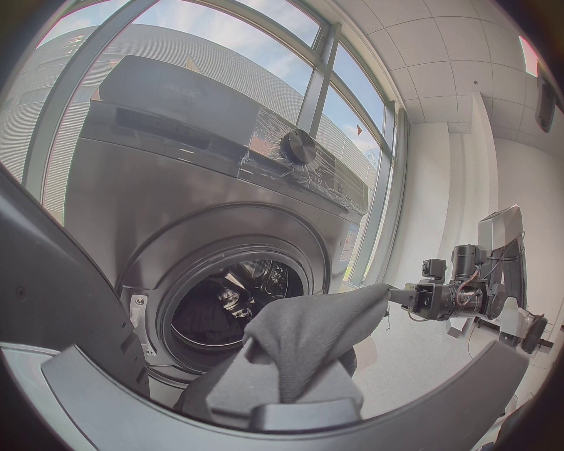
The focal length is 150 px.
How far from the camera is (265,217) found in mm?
231

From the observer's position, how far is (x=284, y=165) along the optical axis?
0.215 metres

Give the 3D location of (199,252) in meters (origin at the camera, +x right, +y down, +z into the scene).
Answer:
(-0.109, 0.038, 0.187)

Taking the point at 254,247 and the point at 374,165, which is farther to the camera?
the point at 374,165

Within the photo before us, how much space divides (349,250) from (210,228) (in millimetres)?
359

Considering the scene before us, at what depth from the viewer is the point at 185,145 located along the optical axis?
5.65 inches

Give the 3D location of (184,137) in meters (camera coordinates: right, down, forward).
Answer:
(-0.108, -0.098, 0.140)

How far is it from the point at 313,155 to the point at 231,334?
19.06 inches

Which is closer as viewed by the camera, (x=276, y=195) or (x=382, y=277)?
(x=276, y=195)

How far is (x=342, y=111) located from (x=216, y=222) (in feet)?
5.365

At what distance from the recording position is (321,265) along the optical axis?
34.7cm

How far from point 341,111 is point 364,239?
5.118 feet

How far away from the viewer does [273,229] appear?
24.7 cm

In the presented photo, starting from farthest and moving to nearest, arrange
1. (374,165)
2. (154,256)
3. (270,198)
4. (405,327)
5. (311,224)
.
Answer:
1. (374,165)
2. (405,327)
3. (311,224)
4. (270,198)
5. (154,256)

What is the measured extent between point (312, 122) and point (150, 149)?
3.275 feet

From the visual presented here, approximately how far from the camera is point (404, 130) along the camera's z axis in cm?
172.5

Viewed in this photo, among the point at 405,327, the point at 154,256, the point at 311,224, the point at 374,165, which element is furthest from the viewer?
the point at 374,165

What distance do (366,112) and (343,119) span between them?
44.2 centimetres

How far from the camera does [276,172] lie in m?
0.213

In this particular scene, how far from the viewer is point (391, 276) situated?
1.876 metres

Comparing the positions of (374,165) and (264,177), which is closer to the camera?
(264,177)

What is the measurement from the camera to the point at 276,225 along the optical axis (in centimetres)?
24.7

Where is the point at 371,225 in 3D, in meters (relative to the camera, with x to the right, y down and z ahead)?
(1.220, 0.020, 1.882)
